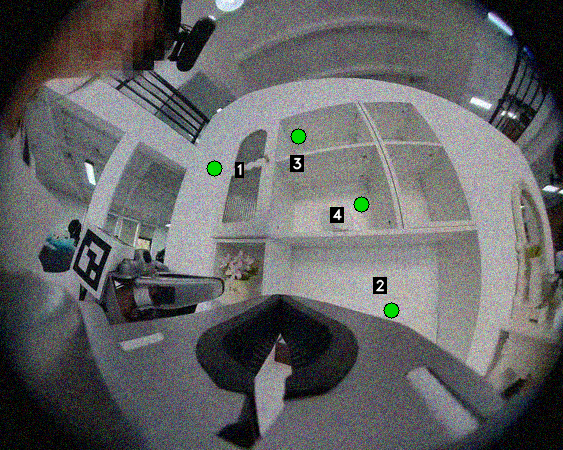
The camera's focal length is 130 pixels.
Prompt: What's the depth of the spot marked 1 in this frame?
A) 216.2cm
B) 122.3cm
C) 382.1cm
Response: B

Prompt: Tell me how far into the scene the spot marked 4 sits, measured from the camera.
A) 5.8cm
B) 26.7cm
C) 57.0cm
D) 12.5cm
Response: C

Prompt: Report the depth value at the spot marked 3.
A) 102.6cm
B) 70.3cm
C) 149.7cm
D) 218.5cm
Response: B

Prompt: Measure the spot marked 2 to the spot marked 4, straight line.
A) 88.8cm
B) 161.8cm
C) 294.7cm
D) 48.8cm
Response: D

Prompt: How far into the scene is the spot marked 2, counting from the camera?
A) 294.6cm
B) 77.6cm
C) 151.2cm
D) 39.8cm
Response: D

